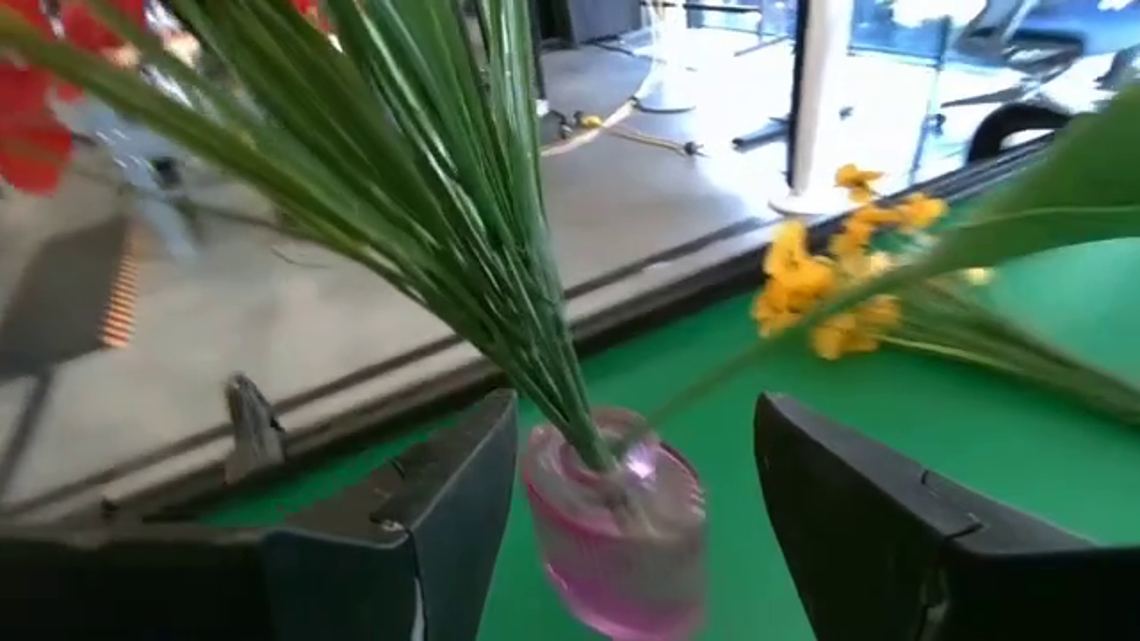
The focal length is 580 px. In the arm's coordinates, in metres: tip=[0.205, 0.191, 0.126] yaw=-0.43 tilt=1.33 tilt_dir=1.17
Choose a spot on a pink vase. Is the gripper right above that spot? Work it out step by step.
Pink vase: at (615, 519)
Spot straight below the gripper: below the picture
Gap right in the picture ≈ -0.006 m
Gap up in the picture ≈ 0.019 m
Picture right, in the arm's axes = (cos(yaw), sin(yaw)) = (cos(-0.43), sin(-0.43)) = (0.909, -0.417)
Picture up, in the arm's axes = (-sin(yaw), cos(yaw)) = (0.417, 0.909)
Move = gap right × picture right + gap up × picture up = -0.006 × (0.909, -0.417) + 0.019 × (0.417, 0.909) = (0.002, 0.020) m
New position = tip + move = (0.205, 0.191) + (0.002, 0.020) = (0.207, 0.211) m
Distance to move = √(0.002² + 0.020²) = 0.02010 m
Lined up (within 0.02 m)? 0.02010 ≥ 0.02, so no
